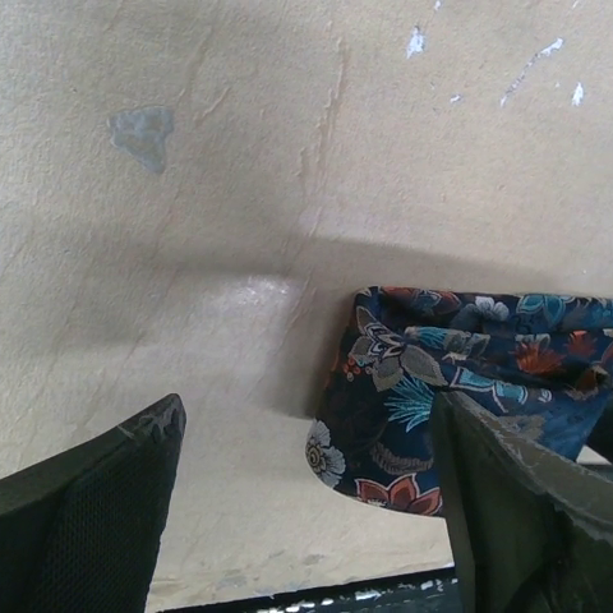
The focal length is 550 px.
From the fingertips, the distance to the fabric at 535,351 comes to 109 mm.
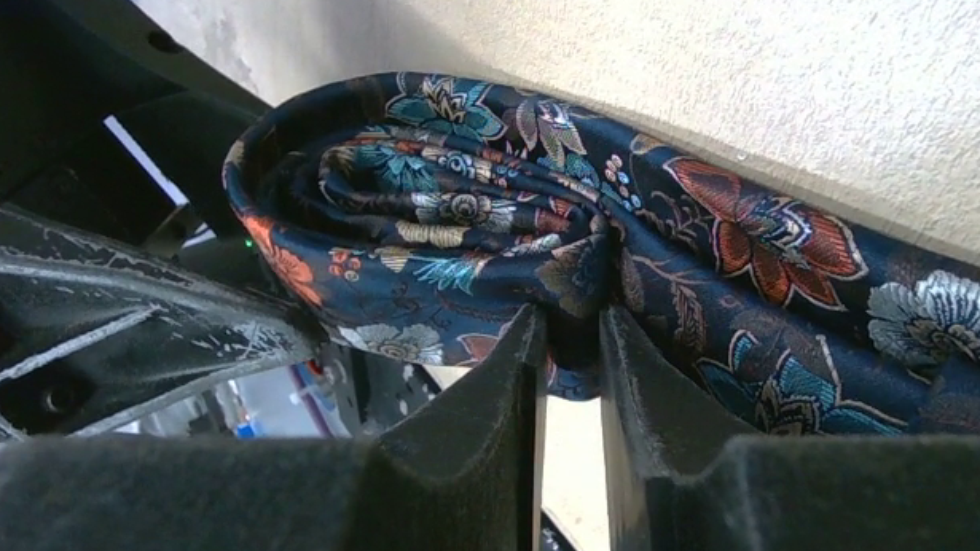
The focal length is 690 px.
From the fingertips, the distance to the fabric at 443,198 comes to 39 mm.
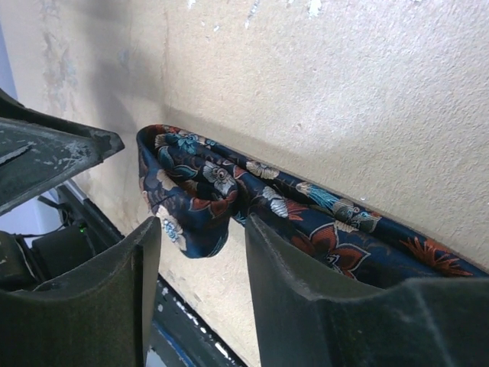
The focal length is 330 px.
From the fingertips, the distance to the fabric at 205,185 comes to 26 mm.
